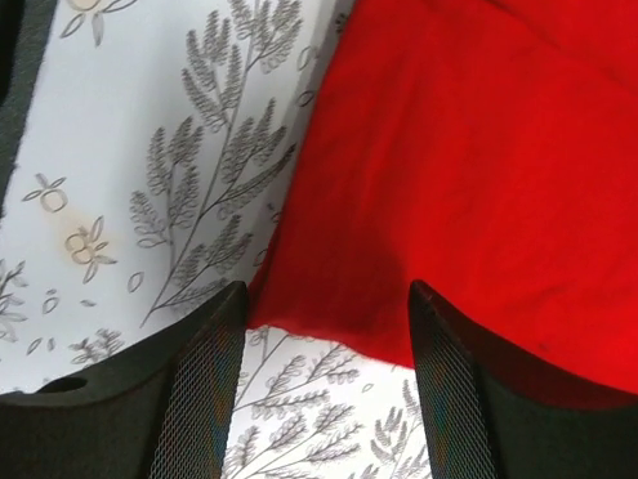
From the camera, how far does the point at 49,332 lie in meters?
0.145

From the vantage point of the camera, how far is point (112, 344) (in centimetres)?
15.1

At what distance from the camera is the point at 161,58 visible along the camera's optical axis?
4.91 inches

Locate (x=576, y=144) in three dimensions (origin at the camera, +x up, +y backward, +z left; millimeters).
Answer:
(30, -156, -81)

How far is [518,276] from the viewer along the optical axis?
0.552 feet

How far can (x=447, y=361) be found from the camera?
96 mm

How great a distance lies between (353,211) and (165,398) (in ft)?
0.272

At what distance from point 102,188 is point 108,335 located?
45 mm

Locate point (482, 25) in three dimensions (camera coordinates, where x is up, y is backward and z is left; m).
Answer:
(0.058, -0.134, -0.044)

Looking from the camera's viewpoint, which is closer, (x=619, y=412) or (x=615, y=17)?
(x=619, y=412)

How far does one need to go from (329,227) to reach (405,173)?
0.088 feet

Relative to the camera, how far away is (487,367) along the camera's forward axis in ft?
0.272

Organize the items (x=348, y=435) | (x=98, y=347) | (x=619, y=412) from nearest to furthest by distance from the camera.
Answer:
(x=619, y=412) < (x=98, y=347) < (x=348, y=435)

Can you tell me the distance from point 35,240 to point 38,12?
0.057 metres

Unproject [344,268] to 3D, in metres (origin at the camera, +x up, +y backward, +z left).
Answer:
(-0.009, -0.152, -0.008)

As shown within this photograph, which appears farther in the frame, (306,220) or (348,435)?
(348,435)

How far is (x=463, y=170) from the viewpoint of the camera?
0.149 m

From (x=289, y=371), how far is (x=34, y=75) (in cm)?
11.2

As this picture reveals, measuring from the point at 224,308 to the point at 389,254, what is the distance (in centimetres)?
5.6

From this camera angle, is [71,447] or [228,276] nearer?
[71,447]

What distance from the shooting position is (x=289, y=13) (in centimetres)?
12.7

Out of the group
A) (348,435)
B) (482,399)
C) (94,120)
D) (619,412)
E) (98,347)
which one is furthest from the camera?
(348,435)

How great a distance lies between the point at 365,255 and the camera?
0.498 ft
